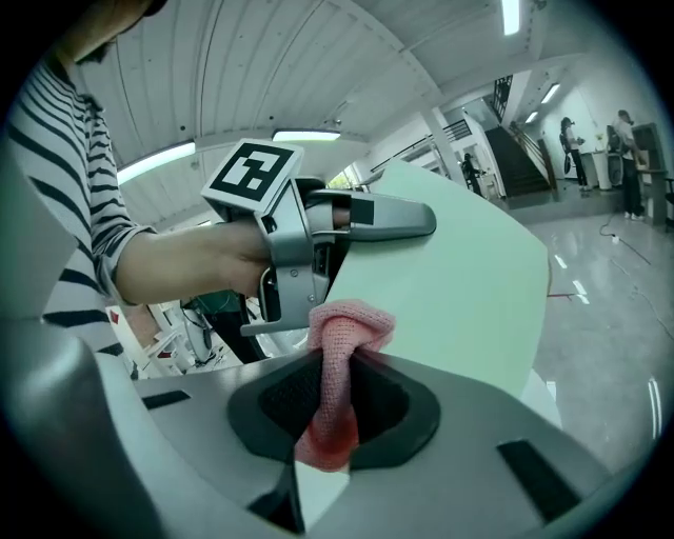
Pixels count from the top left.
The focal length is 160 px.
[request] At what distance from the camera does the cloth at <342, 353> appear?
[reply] 9.4 centimetres.
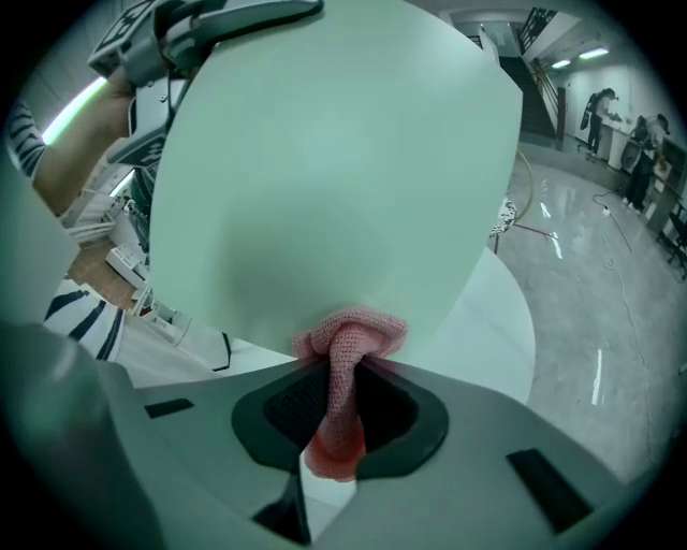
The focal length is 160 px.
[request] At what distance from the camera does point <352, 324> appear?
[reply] 10.1 centimetres.
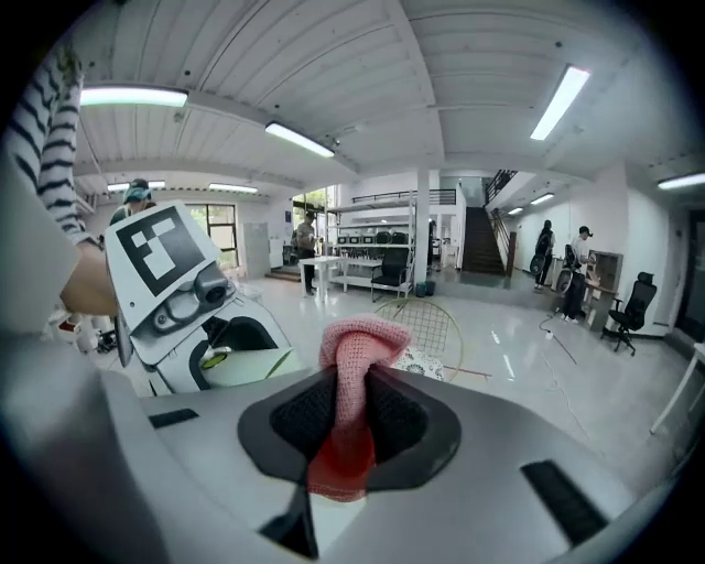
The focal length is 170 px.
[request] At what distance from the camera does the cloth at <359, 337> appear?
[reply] 10.0 centimetres.
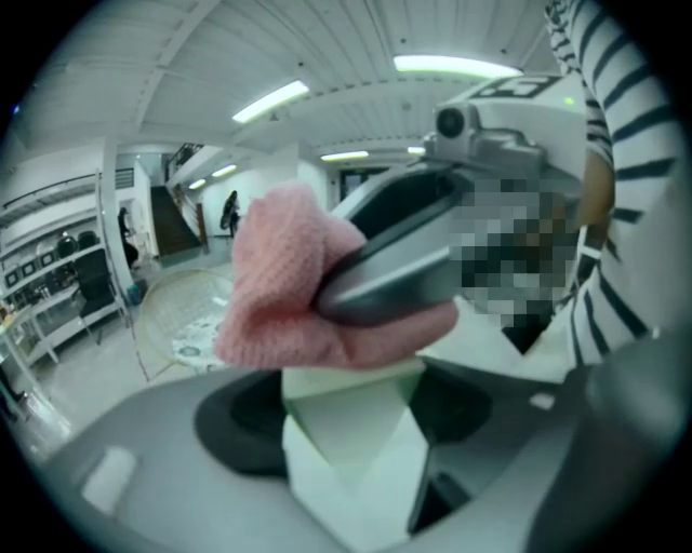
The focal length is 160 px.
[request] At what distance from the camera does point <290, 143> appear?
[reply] 322.8 centimetres.
